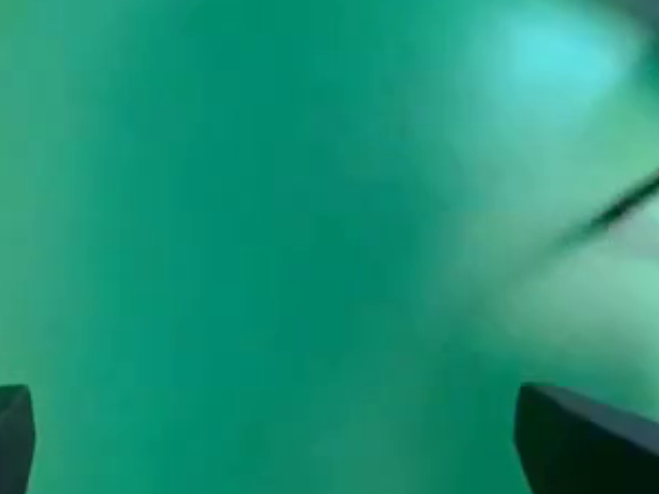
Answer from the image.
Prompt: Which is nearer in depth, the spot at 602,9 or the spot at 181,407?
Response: the spot at 181,407

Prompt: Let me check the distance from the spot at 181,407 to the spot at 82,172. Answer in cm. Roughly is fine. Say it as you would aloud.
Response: ten centimetres

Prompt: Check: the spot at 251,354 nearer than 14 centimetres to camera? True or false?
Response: false

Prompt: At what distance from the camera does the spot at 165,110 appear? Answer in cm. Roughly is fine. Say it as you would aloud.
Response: thirty-one centimetres

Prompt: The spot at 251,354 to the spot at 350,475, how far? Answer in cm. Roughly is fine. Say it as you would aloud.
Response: six centimetres

